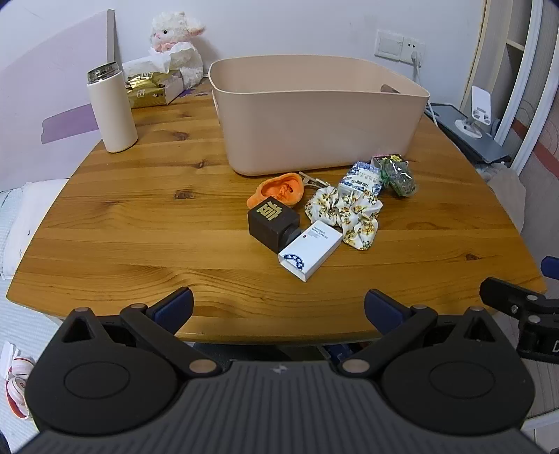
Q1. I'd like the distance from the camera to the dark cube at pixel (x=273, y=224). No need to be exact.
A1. Its depth is about 23 cm.

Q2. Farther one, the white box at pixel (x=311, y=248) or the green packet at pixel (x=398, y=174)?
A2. The green packet is further away.

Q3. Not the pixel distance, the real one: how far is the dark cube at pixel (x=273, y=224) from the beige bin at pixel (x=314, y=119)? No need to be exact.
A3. Estimated: 13 cm.

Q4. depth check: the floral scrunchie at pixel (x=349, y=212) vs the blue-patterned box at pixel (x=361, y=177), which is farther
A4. Probably the blue-patterned box.

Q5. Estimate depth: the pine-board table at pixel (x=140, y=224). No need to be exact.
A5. Maybe 27 cm.

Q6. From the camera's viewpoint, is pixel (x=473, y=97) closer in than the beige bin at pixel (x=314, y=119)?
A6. Nope

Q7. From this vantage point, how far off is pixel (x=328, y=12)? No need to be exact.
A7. I'd say 53 cm.

